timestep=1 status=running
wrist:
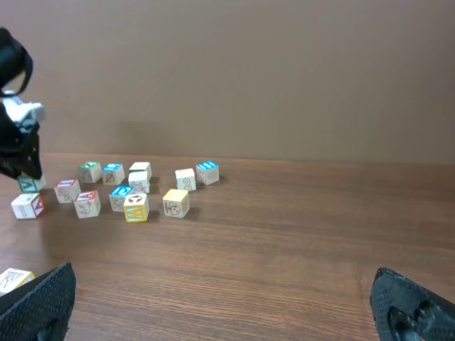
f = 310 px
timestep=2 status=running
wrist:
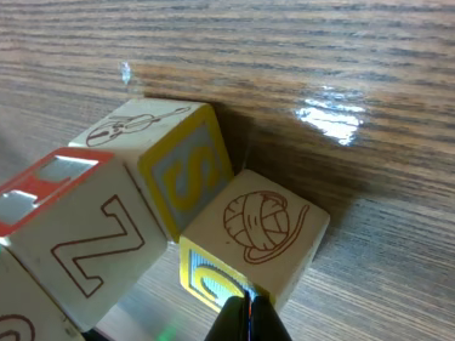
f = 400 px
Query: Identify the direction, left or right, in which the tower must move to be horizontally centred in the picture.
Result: right
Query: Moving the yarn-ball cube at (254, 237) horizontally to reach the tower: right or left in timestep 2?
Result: left
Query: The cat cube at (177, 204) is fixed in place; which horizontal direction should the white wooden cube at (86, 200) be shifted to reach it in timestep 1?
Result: right
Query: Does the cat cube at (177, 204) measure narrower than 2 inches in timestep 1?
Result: Yes.
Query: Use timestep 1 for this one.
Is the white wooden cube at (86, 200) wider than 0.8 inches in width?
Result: Yes.
